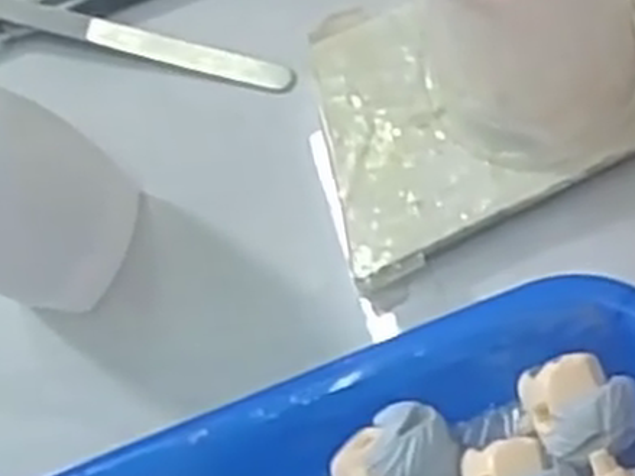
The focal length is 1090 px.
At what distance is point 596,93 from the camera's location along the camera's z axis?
0.272 metres

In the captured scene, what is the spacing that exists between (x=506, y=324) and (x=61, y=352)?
0.403 feet

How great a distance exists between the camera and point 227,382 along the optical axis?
28.7 centimetres

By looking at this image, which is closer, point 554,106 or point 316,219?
point 554,106

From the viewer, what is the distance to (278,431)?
251 mm

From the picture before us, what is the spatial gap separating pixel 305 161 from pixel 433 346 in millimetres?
81

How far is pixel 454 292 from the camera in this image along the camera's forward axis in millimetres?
278

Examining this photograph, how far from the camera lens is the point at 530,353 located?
0.799 feet

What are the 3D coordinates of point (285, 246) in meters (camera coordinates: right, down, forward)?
(-0.008, 0.003, 0.299)

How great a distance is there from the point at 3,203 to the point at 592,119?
14.1 cm

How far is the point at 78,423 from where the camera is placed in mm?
293

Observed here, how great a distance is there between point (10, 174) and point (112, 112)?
6.5 cm

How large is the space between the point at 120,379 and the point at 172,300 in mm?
25

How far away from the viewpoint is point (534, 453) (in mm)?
233

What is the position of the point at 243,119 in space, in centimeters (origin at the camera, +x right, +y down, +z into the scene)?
(-1.9, -3.3, 31.4)

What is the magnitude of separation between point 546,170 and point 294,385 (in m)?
0.084

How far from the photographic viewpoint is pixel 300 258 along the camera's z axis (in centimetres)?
29.7

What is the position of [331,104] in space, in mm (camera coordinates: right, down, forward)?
(5, -35, 296)

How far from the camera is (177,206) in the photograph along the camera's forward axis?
0.311 meters
